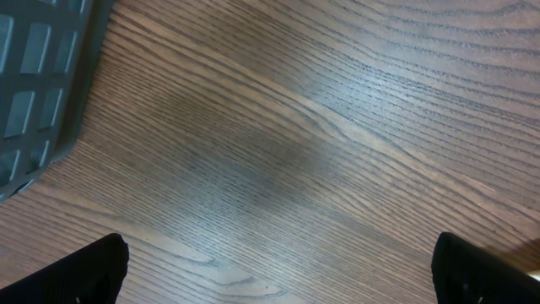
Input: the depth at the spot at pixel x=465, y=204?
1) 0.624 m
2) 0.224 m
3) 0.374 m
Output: 2)
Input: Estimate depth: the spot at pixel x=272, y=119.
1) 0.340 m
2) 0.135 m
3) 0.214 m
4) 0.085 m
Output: 3)
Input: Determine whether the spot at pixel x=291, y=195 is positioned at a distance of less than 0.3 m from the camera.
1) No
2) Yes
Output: 2)
